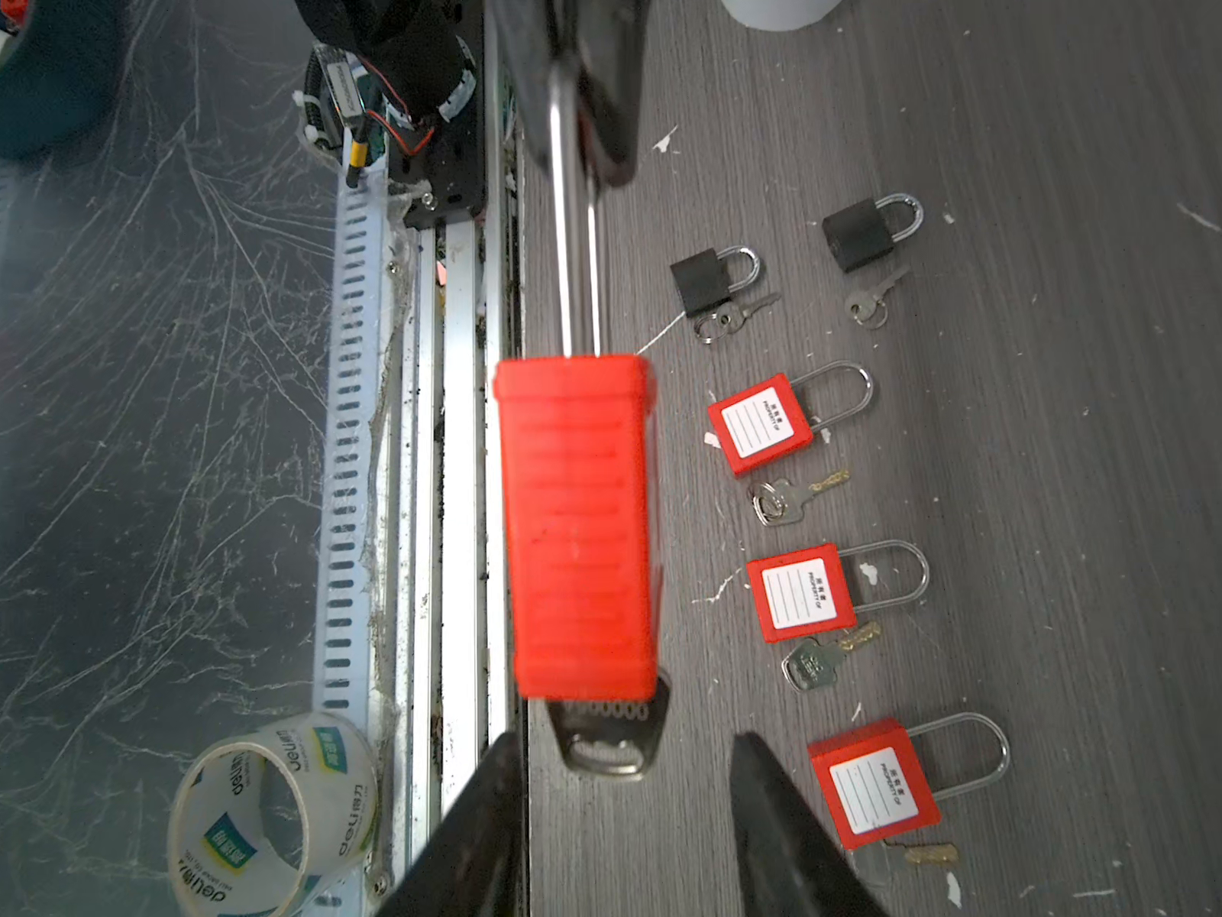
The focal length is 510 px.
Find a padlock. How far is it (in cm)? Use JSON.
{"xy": [580, 523], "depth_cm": 7.0}
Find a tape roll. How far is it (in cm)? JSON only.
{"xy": [271, 811], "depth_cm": 30.5}
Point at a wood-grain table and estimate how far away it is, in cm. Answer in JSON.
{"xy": [1120, 477], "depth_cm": 25.3}
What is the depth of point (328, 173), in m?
0.387
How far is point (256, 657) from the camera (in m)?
0.327
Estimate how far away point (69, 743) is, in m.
0.344
